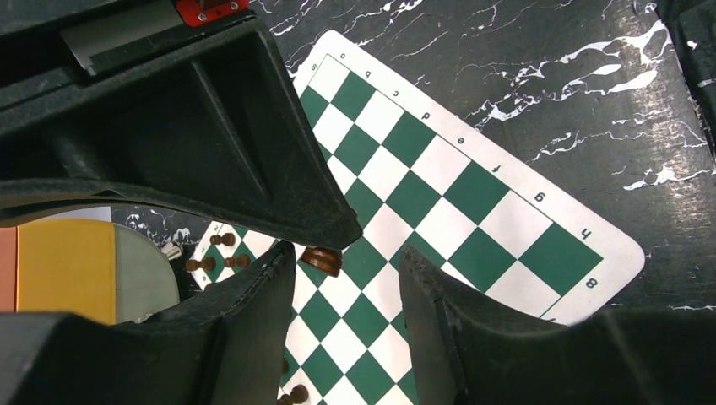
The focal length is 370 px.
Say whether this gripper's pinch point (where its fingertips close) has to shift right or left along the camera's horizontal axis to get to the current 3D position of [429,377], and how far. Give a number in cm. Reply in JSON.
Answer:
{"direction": "right", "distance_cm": 2.2}

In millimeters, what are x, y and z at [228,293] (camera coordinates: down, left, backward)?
(22, 30, -90)

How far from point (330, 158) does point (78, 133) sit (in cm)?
26.9

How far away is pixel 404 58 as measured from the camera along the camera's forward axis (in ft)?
1.057

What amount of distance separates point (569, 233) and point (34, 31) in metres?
0.284

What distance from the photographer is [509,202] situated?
270mm

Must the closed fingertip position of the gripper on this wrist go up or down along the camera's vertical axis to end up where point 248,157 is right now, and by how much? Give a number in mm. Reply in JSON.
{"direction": "up", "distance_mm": 33}

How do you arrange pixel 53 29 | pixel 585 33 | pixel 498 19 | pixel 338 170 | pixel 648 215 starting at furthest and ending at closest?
pixel 338 170, pixel 498 19, pixel 585 33, pixel 648 215, pixel 53 29

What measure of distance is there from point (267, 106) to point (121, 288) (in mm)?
364

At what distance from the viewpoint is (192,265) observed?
41.8 centimetres

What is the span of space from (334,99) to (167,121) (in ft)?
0.871

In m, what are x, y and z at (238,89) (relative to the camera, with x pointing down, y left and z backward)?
(-0.037, 0.036, -0.117)

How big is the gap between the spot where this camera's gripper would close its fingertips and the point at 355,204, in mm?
192

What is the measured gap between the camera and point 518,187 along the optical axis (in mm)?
267

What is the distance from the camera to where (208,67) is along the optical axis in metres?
0.108

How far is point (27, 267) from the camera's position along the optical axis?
324mm

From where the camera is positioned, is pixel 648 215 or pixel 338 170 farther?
pixel 338 170

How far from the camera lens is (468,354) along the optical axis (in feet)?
0.199

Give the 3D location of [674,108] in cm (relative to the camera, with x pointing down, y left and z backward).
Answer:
(-6.1, -20.0, -22.3)

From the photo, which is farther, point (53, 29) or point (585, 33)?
point (585, 33)

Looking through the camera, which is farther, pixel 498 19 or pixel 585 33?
pixel 498 19

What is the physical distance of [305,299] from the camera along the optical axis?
0.365 m

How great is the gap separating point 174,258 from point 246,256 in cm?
14.1

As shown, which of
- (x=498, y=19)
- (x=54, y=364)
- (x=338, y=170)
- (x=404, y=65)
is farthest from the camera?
(x=338, y=170)

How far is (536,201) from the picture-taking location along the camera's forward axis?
0.260m

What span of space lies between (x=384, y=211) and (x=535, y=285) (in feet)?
0.432

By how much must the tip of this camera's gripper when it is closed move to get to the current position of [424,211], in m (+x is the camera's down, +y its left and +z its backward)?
(-0.013, -0.063, -0.155)
